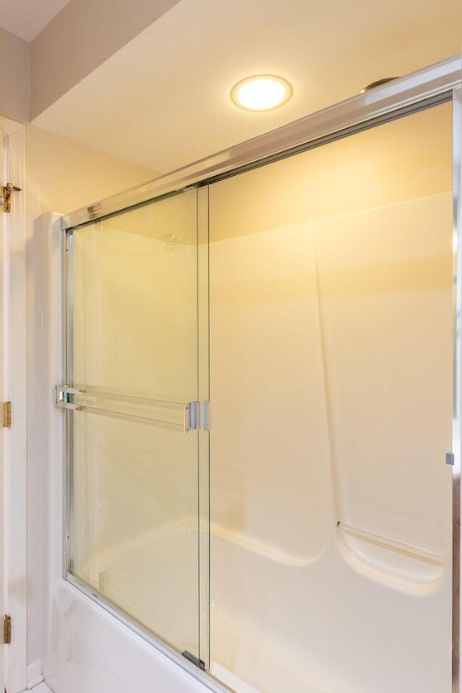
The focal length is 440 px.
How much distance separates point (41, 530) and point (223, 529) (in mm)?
835

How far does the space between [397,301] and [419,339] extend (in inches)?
6.3

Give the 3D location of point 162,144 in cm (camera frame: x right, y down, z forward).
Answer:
(-30, -87, 191)

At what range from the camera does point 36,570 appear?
167 cm

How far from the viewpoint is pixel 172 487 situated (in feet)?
4.47

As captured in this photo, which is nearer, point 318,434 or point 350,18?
point 350,18

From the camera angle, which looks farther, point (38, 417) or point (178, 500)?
point (38, 417)

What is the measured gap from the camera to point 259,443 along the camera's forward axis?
2.03 meters

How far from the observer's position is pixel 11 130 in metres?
1.65

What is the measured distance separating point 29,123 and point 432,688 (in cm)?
243

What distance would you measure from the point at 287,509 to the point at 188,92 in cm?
167

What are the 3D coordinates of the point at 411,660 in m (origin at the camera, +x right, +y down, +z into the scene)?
(0.60, 1.05, 1.46)

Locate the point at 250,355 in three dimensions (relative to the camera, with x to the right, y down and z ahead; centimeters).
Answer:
(9, 4, 208)

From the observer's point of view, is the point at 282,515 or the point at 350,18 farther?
the point at 282,515

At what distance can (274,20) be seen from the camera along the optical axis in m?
1.18

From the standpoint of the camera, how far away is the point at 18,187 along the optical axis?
1655mm

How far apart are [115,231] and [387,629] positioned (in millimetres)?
1683

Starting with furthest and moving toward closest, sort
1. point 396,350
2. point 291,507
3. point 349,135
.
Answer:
point 291,507 → point 396,350 → point 349,135

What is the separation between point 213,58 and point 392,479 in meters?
1.51

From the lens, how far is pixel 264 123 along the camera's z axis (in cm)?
180

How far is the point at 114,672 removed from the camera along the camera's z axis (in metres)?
1.36

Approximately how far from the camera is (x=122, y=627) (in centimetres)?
136

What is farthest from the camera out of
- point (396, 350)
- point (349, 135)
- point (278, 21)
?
point (396, 350)
